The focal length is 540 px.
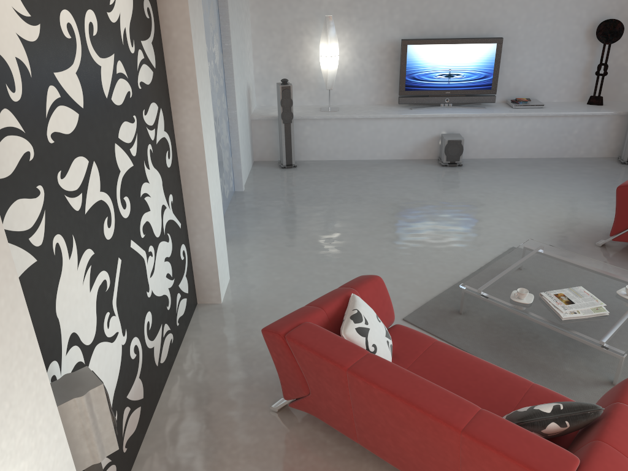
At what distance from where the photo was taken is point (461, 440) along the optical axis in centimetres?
224

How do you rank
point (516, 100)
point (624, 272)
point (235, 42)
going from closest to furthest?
point (624, 272), point (235, 42), point (516, 100)

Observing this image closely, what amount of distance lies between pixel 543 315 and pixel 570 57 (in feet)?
17.6

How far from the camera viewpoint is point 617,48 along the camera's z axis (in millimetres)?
7543

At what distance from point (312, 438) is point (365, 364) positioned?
0.82m

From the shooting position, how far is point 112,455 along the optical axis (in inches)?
107

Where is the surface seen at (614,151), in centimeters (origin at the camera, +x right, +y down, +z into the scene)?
(419, -117, 757)

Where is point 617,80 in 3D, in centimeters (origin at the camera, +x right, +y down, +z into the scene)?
(432, -221, 774)

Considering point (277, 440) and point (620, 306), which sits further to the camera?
point (620, 306)

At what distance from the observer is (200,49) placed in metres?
3.78

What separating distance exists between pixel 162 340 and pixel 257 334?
2.52 feet

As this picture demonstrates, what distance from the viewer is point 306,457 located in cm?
302

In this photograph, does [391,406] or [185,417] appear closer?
[391,406]

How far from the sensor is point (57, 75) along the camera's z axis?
2.19 m

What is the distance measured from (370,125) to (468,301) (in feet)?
12.4

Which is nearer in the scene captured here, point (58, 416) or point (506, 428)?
point (58, 416)

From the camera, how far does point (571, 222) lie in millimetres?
5702

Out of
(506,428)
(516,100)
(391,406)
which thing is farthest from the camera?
(516,100)

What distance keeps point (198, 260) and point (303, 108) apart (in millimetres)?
4134

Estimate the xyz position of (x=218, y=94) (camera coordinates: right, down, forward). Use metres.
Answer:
(-1.02, -1.49, 5.76)

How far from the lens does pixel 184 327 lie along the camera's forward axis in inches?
160

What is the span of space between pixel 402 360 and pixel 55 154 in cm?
211

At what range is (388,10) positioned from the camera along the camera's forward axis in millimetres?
7414
